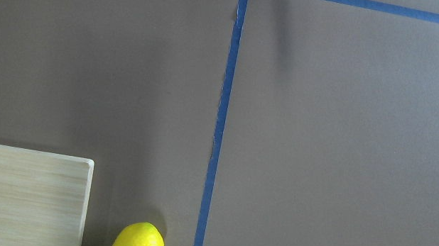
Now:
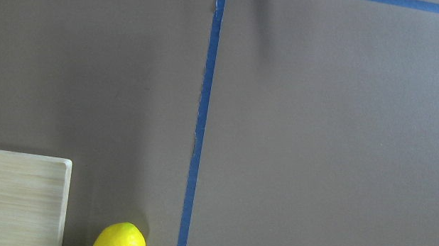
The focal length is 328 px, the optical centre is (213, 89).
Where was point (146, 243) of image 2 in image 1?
[164, 243]
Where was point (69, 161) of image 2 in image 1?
[92, 161]
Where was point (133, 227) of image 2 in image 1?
[152, 227]
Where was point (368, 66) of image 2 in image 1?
[382, 75]
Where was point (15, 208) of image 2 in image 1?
[39, 205]
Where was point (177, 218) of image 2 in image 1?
[194, 219]
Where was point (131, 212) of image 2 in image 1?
[149, 212]
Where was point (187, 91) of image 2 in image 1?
[207, 96]
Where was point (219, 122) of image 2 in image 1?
[237, 126]
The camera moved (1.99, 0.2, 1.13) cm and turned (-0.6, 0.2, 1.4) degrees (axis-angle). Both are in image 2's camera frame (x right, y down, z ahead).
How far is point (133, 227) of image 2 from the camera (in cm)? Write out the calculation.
In image 1: (152, 227)
Lens distortion: small
Without the rotation = (152, 227) rotated by (0.6, -0.2, -1.4) degrees = (154, 225)
Disparity in x = 154 − 133 = 21 px
Pixels from centre = 154 − 213 = -59 px
Depth = (focal length × move right − pixels from centre × move ahead) / disparity = (328 × 1.99 − (-59) × 1.13) / 21 = (652.72 − (-66.67)) / 21 = 719.39 / 21 = 34.3 cm
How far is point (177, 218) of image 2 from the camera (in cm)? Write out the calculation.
In image 1: (194, 219)
Lens distortion: small
Without the rotation = (194, 219) rotated by (0.6, -0.2, -1.4) degrees = (196, 216)
Disparity in x = 196 − 177 = 19 px
Pixels from centre = 196 − 213 = -17 px
Depth = (focal length × move right − pixels from centre × move ahead) / disparity = (328 × 1.99 − (-17) × 1.13) / 19 = (652.72 − (-19.21)) / 19 = 671.93 / 19 = 35.4 cm
